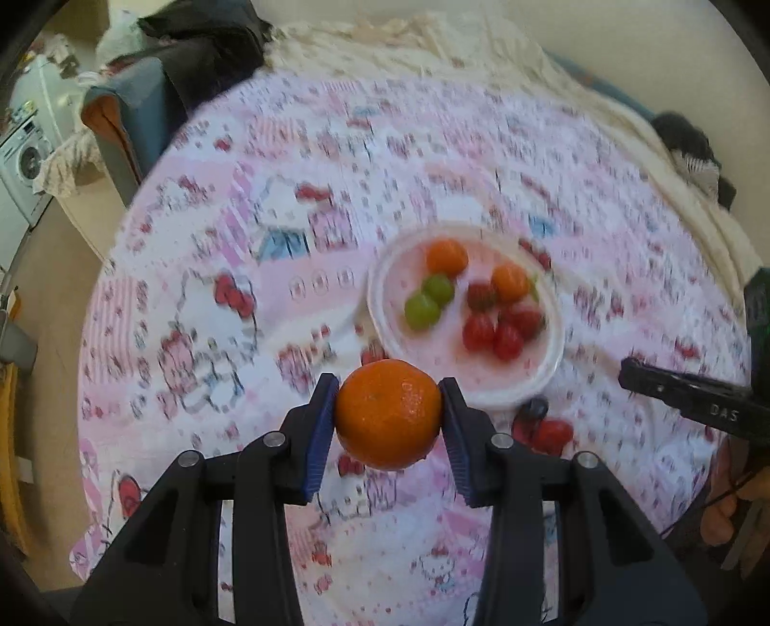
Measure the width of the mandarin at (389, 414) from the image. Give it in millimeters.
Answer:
approximately 38 mm
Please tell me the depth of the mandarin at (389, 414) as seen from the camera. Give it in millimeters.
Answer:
approximately 94 mm
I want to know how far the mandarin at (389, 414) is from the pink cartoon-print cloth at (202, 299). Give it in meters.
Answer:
approximately 0.211 m
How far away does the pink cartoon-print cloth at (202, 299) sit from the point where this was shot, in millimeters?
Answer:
approximately 223 mm
